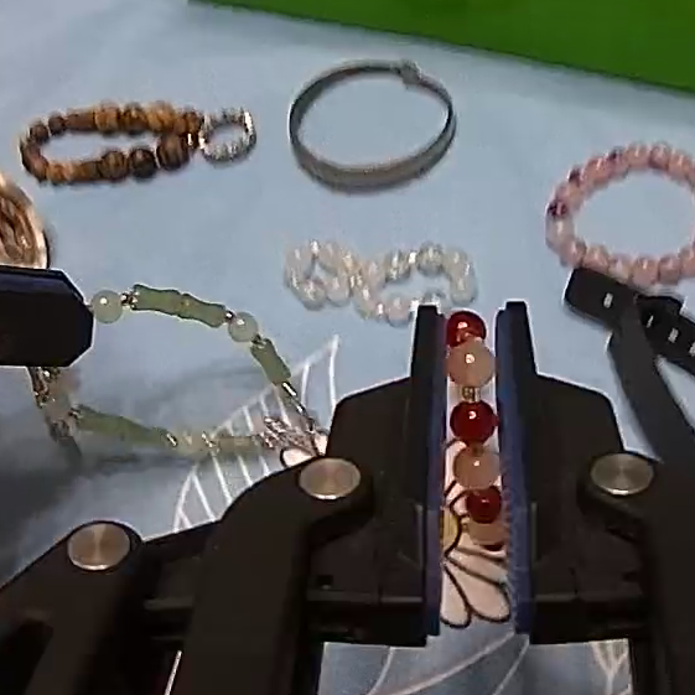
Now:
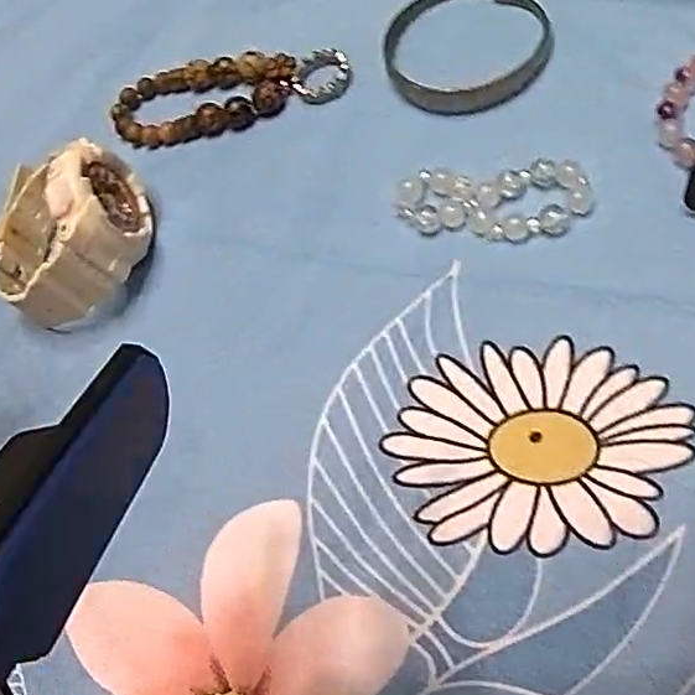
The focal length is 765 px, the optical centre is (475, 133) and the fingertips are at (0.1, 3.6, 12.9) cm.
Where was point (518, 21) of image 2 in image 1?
[424, 106]
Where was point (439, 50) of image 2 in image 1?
[344, 125]
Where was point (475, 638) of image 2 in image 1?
out of view
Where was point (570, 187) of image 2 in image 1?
[454, 275]
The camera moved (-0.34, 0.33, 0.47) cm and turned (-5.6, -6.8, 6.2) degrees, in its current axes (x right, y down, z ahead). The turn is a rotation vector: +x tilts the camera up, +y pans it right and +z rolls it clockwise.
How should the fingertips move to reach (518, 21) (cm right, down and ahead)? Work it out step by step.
Same point in image 1: (424, 106)
Lens distortion: small
With the camera's turn undone = (424, 106) rotated by (5.6, 6.8, -6.2) degrees = (508, 32)
Disparity in y = 32 - 21 = 11 px
Pixels from centre = 32 - 133 = -101 px
Depth = (focal length * move down - pixels from centre * move ahead) / disparity = (765 * 0.33 - (-101) * 0.47) / 11 = (252.45 - (-47.47)) / 11 = 299.92 / 11 = 27.3 cm
Right of the camera = (x - centre x) * depth / focal length = (518 - 475) * 27.3 / 765 = 1.5 cm
Down from the camera = (y - centre y) * depth / focal length = (21 - 133) * 27.3 / 765 = -4.0 cm
Offset = (right, down, depth) - fingertips = (1.5, -4.0, 27.3) - (0.1, 3.6, 12.9) = (1.4, -7.6, 14.4) cm
Between the fingers? no
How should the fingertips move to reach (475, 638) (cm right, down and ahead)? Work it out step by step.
Same point in image 1: out of view, so can't triangulate
Depth by eye: about 14.7 cm
Right of the camera: about 0.0 cm
Down from the camera: about 11.6 cm
Offset = (right, down, depth) - fingertips = (0.0, 11.6, 14.7) - (0.1, 3.6, 12.9) = (-0.1, 8.0, 1.8) cm
Between the fingers? no
